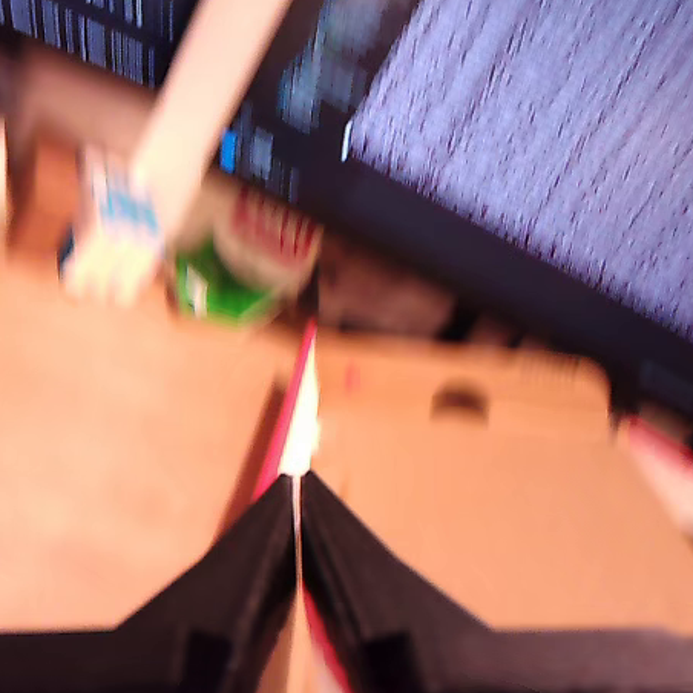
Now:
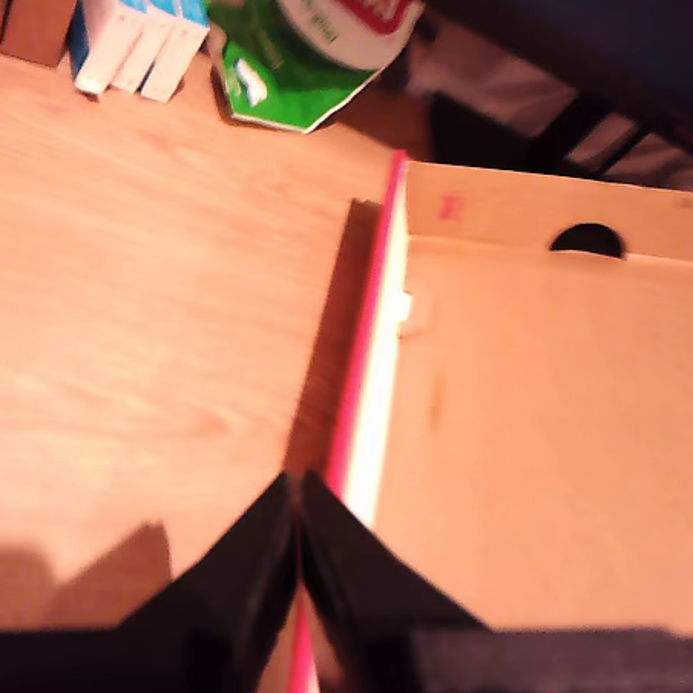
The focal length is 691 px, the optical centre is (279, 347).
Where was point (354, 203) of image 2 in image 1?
[276, 382]
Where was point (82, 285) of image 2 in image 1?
[57, 407]
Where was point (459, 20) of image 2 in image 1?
[346, 245]
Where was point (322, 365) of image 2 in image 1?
[254, 482]
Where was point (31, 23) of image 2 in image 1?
[32, 241]
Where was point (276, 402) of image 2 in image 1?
[215, 502]
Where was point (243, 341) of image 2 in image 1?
[187, 458]
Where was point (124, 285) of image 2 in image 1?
[92, 411]
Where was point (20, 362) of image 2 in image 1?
[6, 450]
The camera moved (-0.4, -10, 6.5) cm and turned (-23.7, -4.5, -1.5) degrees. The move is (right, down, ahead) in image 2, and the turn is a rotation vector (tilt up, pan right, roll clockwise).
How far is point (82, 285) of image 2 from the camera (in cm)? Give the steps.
Match in image 1: (57, 407)
Lens distortion: small
Corrected for the turn = (57, 407) rotated by (23.7, 4.5, 1.5) degrees = (109, 109)
Parallax in y = 109 - 285 = -176 px
Pixels from centre = 109 - 347 = -238 px
Depth = (focal length · move down - pixels from centre · move ahead) / parallax = (691 · (-10) - (-238) · 6.5) / (-176) = (-6910 - (-1547)) / (-176) = -5363 / (-176) = 30.5 cm
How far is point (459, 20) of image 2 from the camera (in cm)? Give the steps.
Match in image 1: (346, 245)
Lens distortion: small
Corrected for the turn = (346, 245) rotated by (23.7, 4.5, 1.5) degrees = (426, -87)
Parallax in y = -87 - 20 = -107 px
Pixels from centre = -87 - 347 = -434 px
Depth = (focal length · move down - pixels from centre · move ahead) / parallax = (691 · (-10) - (-434) · 6.5) / (-107) = (-6910 - (-2821)) / (-107) = -4089 / (-107) = 38.2 cm
